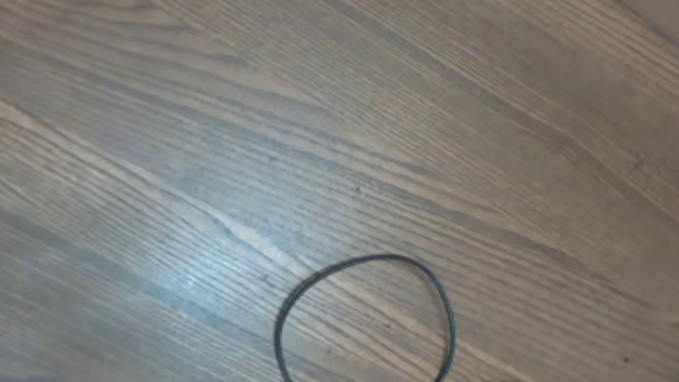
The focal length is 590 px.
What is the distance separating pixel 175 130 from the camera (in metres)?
0.456

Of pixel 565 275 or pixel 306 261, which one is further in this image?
pixel 565 275

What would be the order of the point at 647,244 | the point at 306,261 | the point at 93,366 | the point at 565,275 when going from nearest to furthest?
the point at 93,366
the point at 306,261
the point at 565,275
the point at 647,244

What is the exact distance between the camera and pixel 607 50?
62.2cm

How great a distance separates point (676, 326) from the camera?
23.95 inches

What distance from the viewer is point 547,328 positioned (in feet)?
1.816

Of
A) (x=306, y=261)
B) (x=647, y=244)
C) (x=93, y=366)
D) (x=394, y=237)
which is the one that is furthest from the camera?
(x=647, y=244)

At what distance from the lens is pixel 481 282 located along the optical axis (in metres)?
0.536

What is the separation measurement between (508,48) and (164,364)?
0.417 m

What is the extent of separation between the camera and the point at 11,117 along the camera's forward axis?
0.413 m

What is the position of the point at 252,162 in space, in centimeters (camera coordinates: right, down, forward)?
(-7.1, -2.2, 47.5)

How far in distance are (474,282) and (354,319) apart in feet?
0.387

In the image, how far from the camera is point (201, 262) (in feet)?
1.470

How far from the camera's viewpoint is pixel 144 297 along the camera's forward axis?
0.429 m

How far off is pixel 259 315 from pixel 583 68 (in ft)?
1.295

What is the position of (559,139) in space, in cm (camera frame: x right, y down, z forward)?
(20.4, -4.7, 58.7)

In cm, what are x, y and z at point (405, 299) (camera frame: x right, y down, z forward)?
(5.4, 9.3, 50.6)

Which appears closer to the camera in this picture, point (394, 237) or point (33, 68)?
point (33, 68)

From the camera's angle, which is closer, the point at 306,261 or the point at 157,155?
the point at 157,155

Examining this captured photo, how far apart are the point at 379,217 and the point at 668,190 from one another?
1.039 feet

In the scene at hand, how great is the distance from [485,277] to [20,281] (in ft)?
1.257

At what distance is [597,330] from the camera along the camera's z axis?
574 millimetres

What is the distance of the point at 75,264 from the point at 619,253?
49.5 cm
